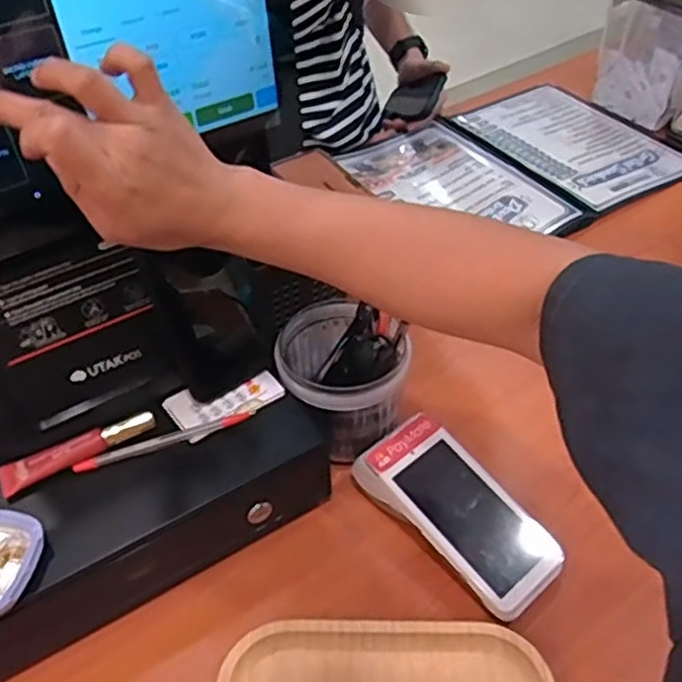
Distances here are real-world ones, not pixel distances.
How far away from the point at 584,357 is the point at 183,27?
30.1 centimetres

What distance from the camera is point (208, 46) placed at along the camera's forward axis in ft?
1.413

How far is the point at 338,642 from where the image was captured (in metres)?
0.503

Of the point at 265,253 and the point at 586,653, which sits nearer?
the point at 265,253

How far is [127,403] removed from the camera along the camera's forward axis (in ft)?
1.765

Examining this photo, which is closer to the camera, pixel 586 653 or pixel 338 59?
pixel 586 653

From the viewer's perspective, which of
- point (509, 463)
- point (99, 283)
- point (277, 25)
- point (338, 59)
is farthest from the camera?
point (338, 59)

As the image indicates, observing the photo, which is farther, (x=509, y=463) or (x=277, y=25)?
(x=509, y=463)

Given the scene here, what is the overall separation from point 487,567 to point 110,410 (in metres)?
0.317

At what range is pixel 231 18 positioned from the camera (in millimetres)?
427

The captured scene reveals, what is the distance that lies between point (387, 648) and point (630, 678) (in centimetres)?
16.8

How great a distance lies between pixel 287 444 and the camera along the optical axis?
541 millimetres

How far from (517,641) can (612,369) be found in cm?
26.9

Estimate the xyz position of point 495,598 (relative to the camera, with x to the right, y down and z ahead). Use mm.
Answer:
(116, 194, 518)

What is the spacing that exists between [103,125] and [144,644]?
37.4 centimetres

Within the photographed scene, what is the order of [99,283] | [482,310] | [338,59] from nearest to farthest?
1. [482,310]
2. [99,283]
3. [338,59]

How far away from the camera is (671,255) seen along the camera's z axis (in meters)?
0.844

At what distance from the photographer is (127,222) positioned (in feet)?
1.247

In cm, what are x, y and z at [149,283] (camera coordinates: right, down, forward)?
(-14.3, -4.3, 51.0)

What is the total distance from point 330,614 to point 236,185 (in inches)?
13.11

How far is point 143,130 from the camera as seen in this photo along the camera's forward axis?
366 millimetres

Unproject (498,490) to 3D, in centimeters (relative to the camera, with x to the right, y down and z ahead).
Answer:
(13.0, 12.4, 57.0)

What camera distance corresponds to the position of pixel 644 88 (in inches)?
38.79
